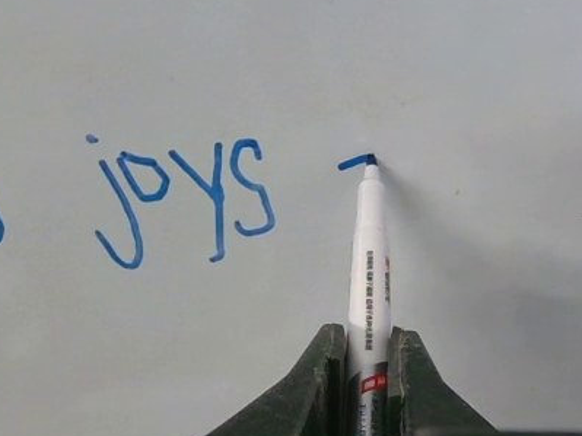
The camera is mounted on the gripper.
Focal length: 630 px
camera-to-marker located at 368,257 distance (cm):
15.4
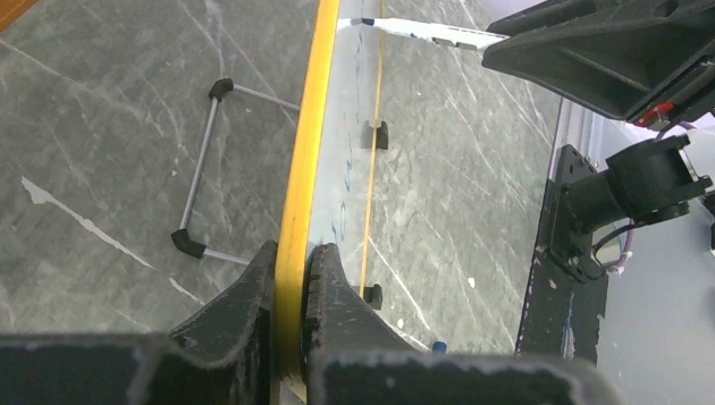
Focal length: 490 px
camera-to-point at 26,275 distance (cm):
27.8
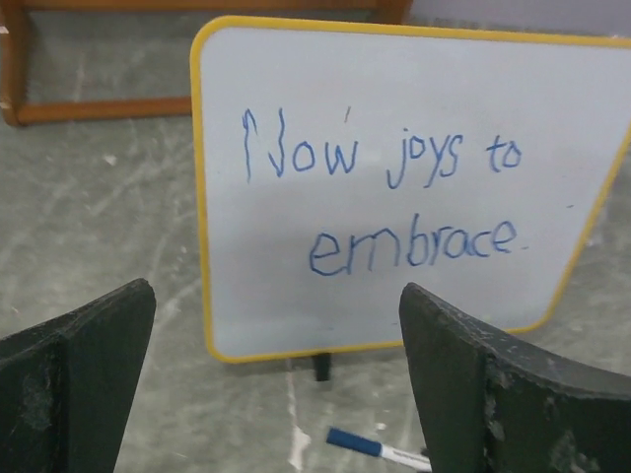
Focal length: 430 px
camera-to-whiteboard located at 468,69 distance (cm):
29.7
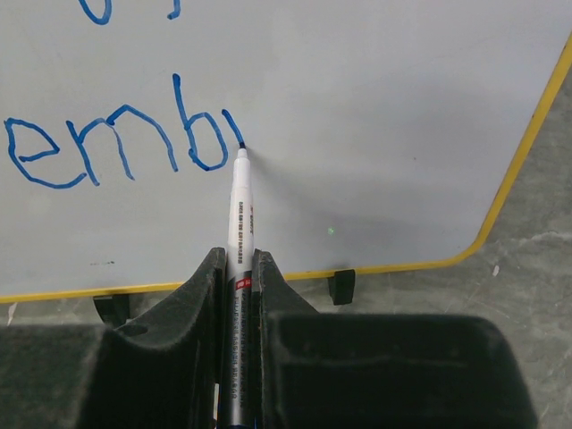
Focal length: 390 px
camera-to-whiteboard located at 391,117 distance (cm):
19.0
